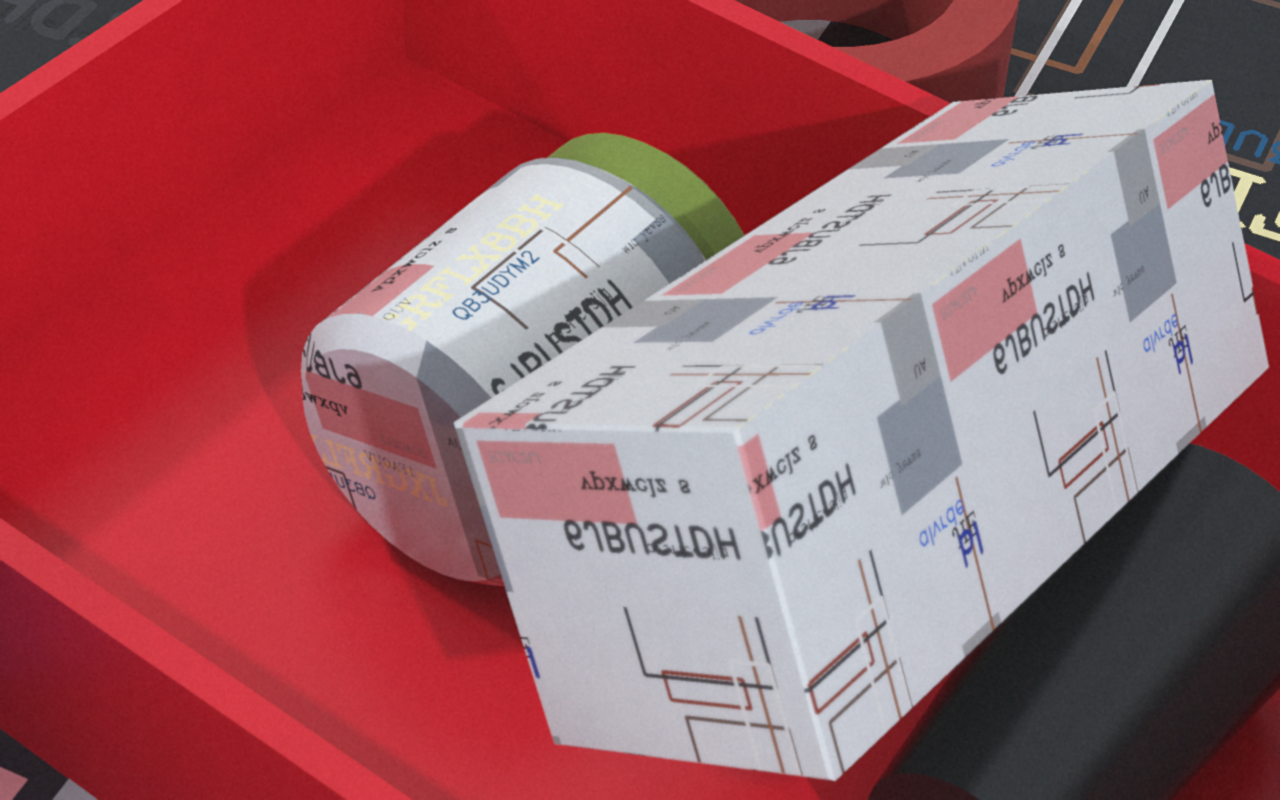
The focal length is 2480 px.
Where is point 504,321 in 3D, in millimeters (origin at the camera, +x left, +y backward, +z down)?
(32, -576, -18)

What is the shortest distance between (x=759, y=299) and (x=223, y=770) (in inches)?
5.89

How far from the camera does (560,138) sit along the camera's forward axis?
29.28 inches

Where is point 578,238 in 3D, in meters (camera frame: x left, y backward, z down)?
(0.015, -0.595, -0.039)

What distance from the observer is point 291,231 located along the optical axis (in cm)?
71.2

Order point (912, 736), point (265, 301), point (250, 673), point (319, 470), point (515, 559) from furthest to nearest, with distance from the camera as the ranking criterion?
point (265, 301) > point (319, 470) > point (250, 673) > point (912, 736) > point (515, 559)

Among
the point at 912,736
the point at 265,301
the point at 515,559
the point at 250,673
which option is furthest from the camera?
the point at 265,301

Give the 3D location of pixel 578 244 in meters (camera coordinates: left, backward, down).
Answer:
(0.015, -0.594, -0.037)

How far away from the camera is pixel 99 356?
0.675 metres

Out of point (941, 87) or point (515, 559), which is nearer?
point (515, 559)

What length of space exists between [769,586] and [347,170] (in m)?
0.315

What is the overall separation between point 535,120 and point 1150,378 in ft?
0.829

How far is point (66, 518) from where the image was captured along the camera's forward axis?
63.4 cm

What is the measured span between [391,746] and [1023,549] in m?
0.164

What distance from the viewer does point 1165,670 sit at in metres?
0.536

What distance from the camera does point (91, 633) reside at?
52.3cm

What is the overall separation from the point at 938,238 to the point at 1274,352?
5.42 inches

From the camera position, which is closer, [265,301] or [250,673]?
[250,673]

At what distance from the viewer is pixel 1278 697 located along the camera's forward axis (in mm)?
604

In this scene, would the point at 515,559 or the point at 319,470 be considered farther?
the point at 319,470

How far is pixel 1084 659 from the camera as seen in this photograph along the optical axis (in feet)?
1.747

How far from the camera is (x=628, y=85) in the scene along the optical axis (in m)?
0.710

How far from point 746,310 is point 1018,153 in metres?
0.093
